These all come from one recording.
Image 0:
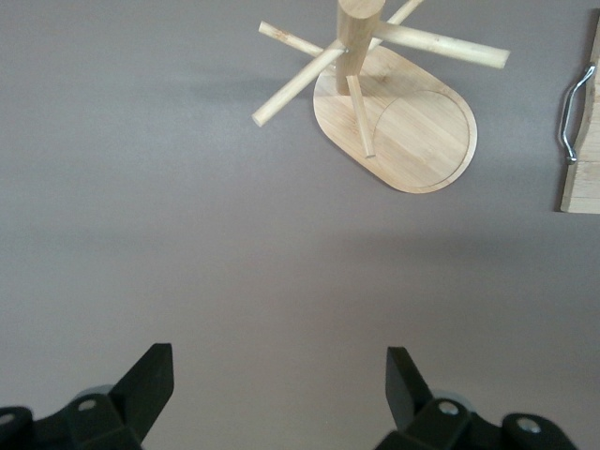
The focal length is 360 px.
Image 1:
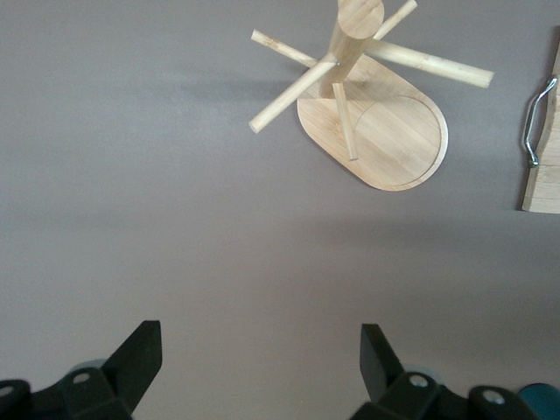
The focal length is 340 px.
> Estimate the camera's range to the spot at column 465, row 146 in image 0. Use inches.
18.0
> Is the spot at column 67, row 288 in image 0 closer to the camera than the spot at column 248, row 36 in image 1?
no
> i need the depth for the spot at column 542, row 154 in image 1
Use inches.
17.8
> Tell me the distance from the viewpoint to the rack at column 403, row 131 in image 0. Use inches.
18.1
